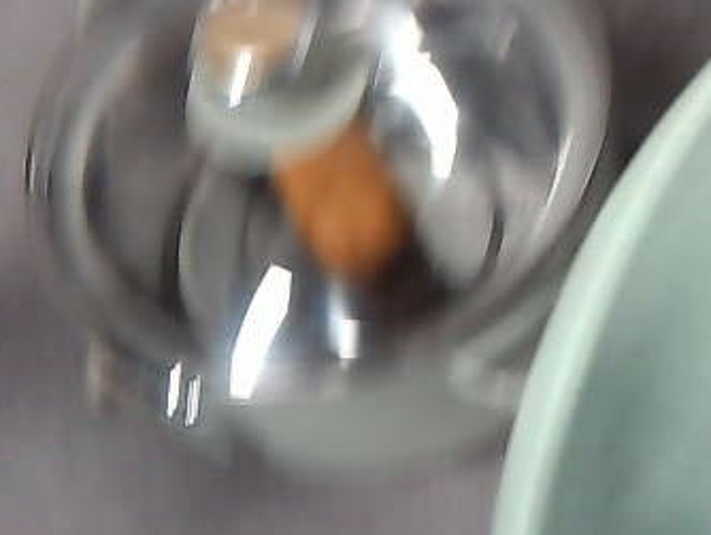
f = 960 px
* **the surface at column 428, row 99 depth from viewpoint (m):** 0.463
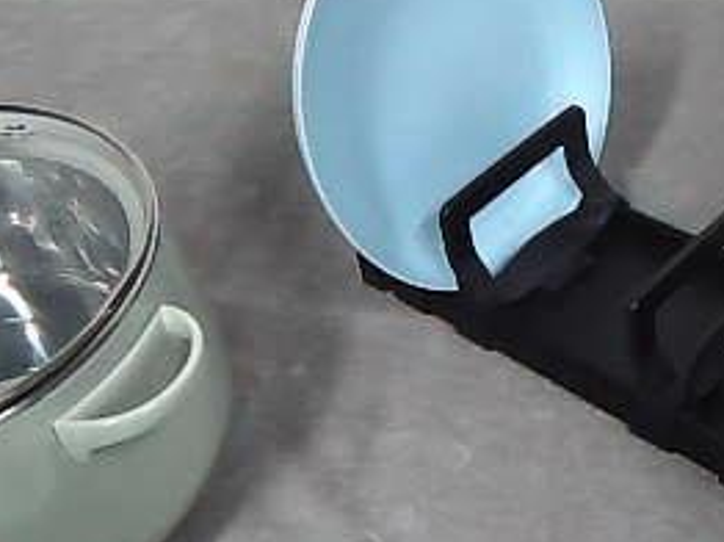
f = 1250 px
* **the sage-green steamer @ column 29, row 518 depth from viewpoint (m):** 0.495
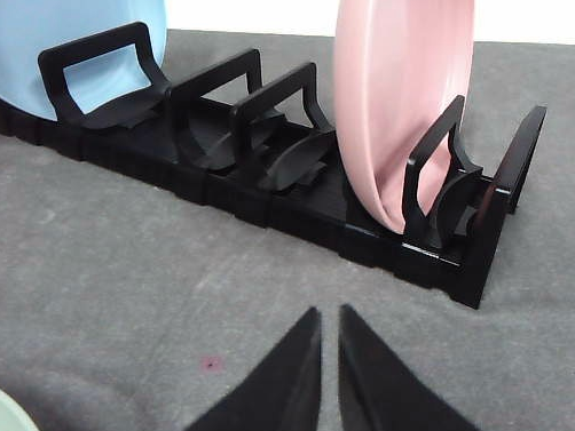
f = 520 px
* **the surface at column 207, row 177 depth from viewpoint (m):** 0.354
